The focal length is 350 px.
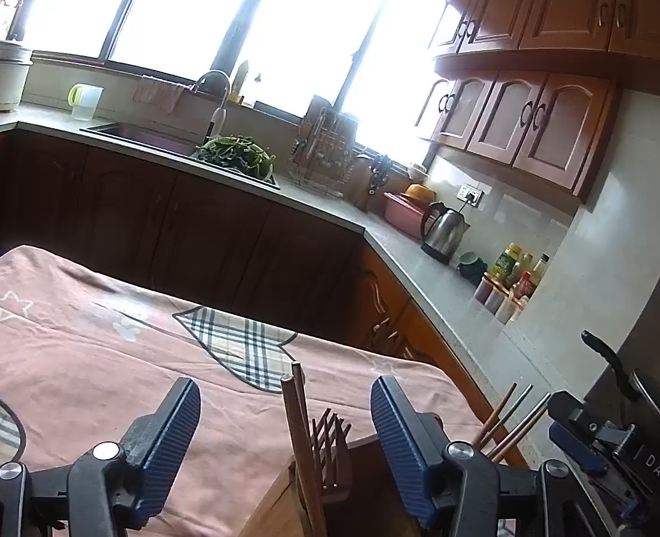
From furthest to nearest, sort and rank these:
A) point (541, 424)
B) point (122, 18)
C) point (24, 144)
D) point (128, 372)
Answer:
1. point (122, 18)
2. point (24, 144)
3. point (541, 424)
4. point (128, 372)

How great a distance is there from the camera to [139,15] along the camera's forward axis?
134.0cm

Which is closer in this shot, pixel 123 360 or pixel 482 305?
pixel 123 360

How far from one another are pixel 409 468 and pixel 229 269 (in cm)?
127.0

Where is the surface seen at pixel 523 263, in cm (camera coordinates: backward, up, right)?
(-119.3, 3.1, 73.3)

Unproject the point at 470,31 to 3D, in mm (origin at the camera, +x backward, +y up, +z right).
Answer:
(-1224, 1054, 665)

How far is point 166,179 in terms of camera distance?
1085 millimetres

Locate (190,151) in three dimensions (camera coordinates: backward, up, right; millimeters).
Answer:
(-1332, 497, -563)

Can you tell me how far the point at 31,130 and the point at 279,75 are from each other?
1.259 metres

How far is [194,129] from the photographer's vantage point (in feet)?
4.885

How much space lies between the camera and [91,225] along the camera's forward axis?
1.073 meters

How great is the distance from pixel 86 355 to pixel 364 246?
107.0cm

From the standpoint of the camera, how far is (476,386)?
0.635m

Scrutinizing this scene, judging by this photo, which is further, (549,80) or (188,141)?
(188,141)

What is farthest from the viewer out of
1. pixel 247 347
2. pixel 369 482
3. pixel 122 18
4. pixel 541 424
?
pixel 122 18

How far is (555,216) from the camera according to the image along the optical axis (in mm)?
1142

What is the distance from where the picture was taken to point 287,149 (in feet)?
5.437

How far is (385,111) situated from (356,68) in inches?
11.94

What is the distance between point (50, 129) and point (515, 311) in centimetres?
168.9

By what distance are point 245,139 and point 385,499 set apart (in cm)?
148.0

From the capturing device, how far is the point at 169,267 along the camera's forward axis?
1.226 metres

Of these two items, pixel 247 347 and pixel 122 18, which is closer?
pixel 247 347

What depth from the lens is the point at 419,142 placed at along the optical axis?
1994mm
